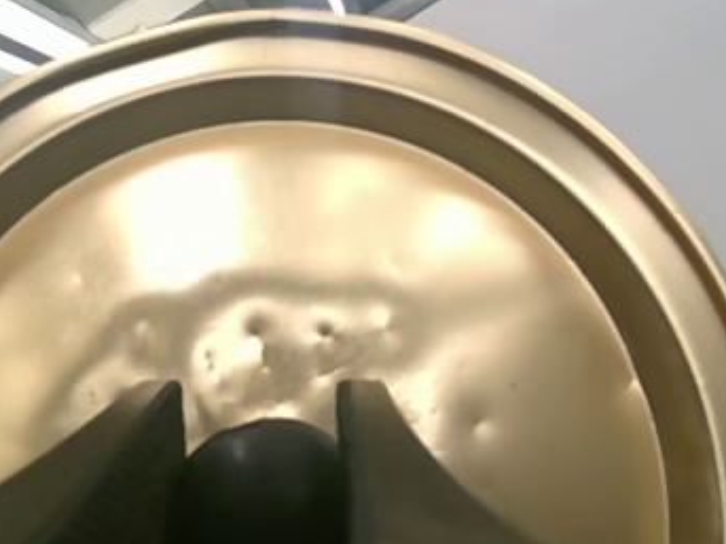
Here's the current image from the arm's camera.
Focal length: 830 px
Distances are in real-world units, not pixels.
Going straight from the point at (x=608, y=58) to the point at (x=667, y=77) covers 4 cm.
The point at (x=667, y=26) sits 51 cm from the camera.
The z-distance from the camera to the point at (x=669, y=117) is 49 cm.
